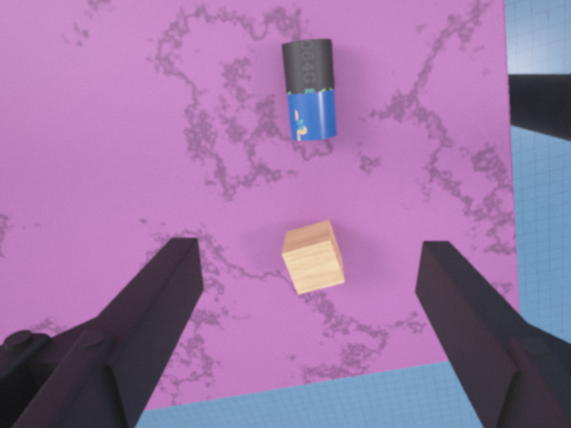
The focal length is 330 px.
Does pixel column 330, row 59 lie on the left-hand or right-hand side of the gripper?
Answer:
Right, judging by the image.
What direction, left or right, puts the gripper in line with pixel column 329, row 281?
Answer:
From what I can see, right.
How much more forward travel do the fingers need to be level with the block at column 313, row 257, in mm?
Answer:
115 millimeters forward.
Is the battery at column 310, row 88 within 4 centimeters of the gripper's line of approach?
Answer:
No.
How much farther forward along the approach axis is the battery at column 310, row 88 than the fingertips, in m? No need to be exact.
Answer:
The battery at column 310, row 88 is 0.12 meters ahead.
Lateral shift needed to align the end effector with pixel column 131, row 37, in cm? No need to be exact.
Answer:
Roughly 12 centimeters to the left.
